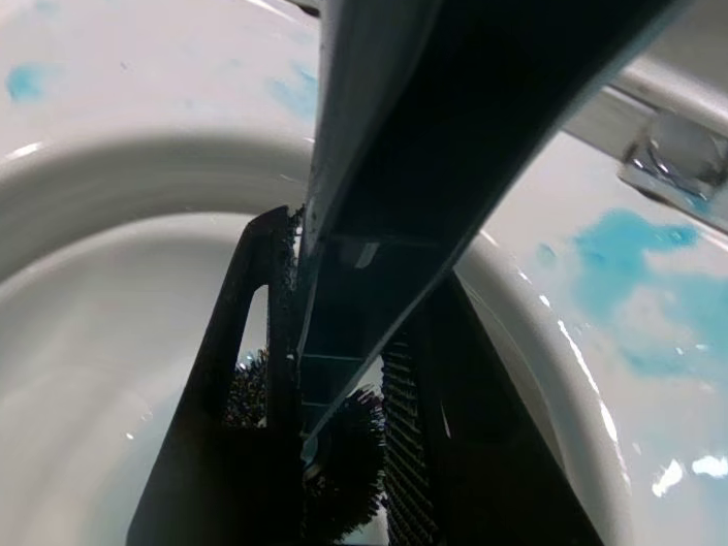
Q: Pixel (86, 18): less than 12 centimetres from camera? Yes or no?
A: no
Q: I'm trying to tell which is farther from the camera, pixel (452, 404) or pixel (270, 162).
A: pixel (270, 162)
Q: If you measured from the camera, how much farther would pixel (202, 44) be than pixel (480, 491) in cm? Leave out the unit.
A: 17.9
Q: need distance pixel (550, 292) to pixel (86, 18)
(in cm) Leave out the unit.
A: 20.4
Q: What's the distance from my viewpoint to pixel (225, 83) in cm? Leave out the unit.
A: 25.1
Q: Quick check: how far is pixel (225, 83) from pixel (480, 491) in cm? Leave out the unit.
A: 20.9
